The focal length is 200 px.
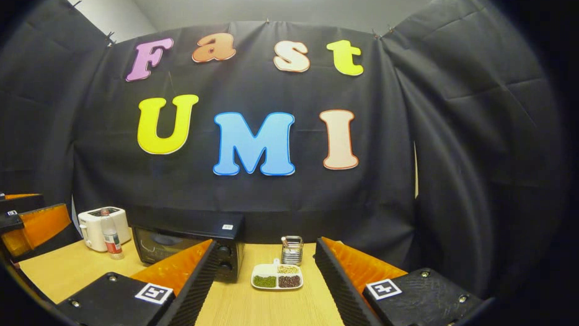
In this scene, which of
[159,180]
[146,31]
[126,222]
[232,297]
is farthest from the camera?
[146,31]

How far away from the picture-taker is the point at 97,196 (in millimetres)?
687

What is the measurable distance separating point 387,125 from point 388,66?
45.5cm

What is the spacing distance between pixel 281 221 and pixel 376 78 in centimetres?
97.0

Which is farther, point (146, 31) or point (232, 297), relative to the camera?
point (146, 31)

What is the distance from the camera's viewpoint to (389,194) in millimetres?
853

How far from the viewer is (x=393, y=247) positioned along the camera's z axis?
811mm

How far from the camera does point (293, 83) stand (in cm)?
86.8

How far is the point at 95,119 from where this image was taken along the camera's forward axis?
71.1 centimetres

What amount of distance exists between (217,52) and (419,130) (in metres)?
1.141

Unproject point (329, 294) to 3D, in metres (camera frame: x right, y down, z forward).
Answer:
(0.128, 0.416, 0.441)

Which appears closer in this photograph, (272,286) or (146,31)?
(272,286)

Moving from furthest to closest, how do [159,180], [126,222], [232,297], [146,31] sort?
1. [146,31]
2. [159,180]
3. [126,222]
4. [232,297]

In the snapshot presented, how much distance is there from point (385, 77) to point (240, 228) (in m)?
1.102

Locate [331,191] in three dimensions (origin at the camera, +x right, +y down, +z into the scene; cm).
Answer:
(18.6, 13.9, 84.1)

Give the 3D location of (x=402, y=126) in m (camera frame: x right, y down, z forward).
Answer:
(0.588, -0.202, 0.892)

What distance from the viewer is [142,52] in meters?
0.810

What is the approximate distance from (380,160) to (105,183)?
1.421 meters

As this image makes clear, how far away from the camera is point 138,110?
2.520ft

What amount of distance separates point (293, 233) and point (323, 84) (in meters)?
0.798

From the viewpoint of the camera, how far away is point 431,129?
0.789 m

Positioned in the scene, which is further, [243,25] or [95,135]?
[243,25]

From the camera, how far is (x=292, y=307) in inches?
15.16
